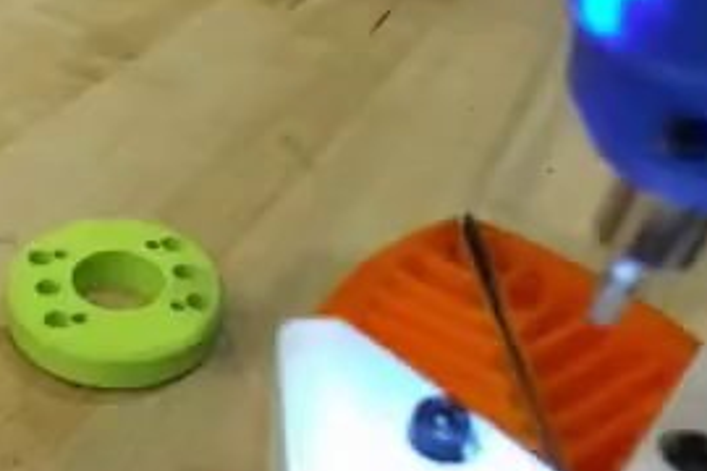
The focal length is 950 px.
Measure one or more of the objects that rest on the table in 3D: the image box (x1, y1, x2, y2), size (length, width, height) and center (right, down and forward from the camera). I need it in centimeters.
lime green plastic disc: [5, 220, 223, 390]; [8.4, 7.8, 2.2]; [-9.7, 3.1, 38.3] cm

